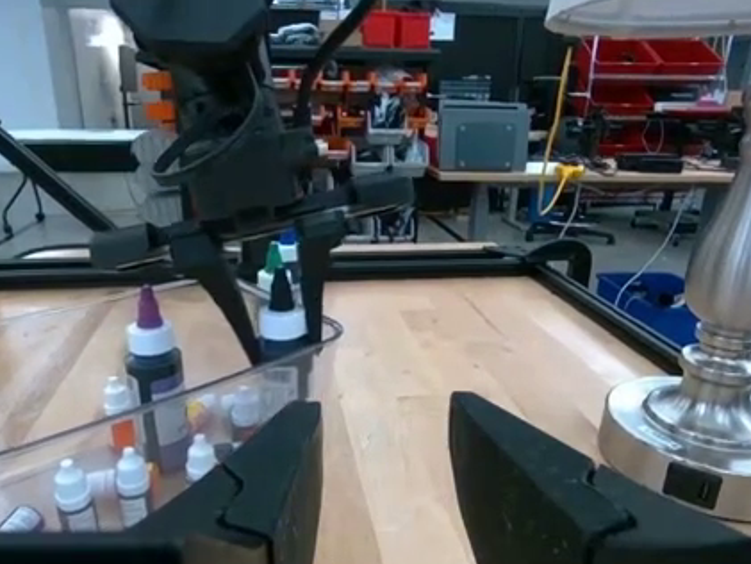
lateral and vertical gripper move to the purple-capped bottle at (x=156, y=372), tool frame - 107 mm left, 86 mm down
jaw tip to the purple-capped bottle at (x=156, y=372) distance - 236 mm
